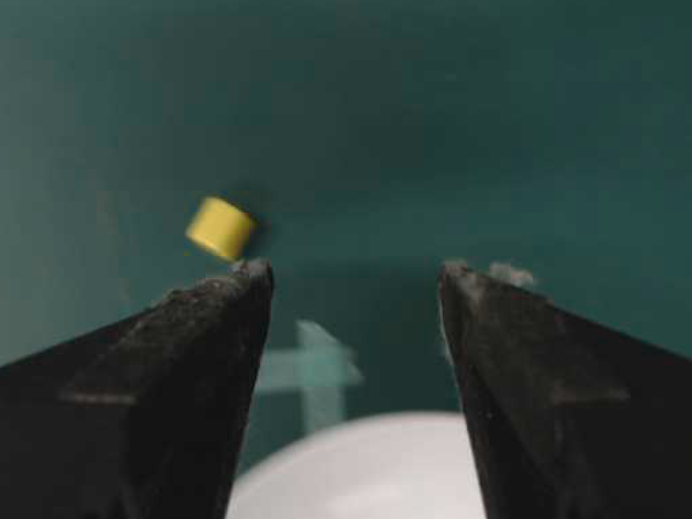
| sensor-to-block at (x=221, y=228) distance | 26 cm |
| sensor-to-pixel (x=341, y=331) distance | 28 cm |
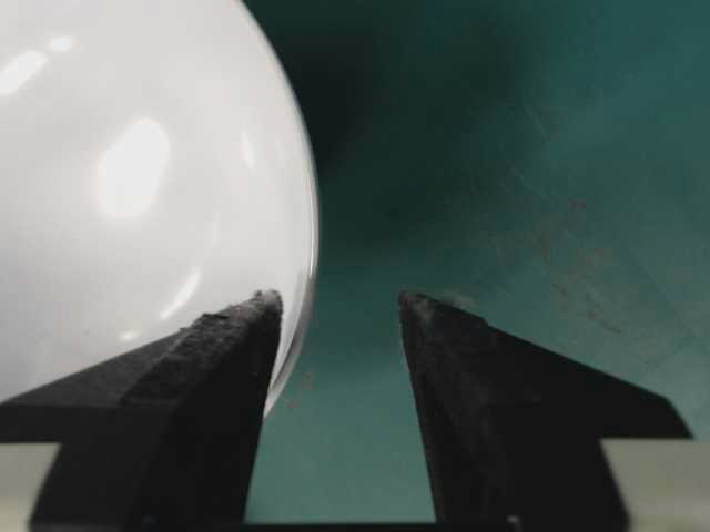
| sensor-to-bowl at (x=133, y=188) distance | 21 cm |
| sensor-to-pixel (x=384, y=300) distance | 22 cm |
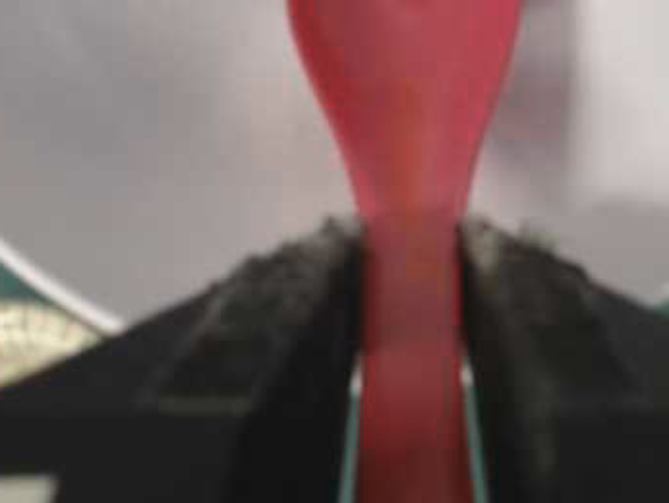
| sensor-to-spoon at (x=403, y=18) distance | 18 cm |
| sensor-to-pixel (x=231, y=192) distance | 19 cm |
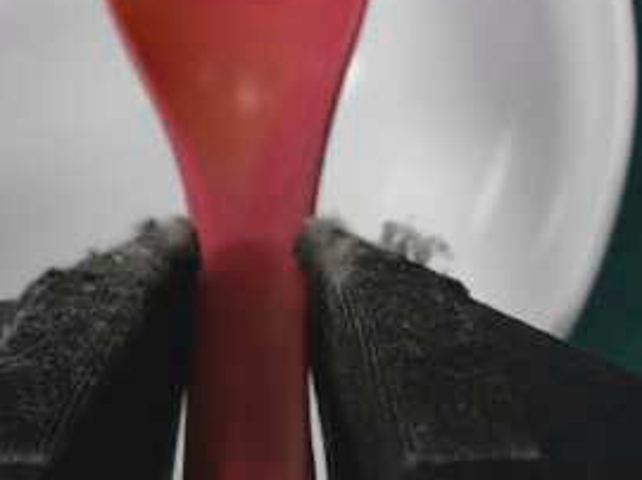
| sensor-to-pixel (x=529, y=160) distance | 24 cm |
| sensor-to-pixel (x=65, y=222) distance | 27 cm |
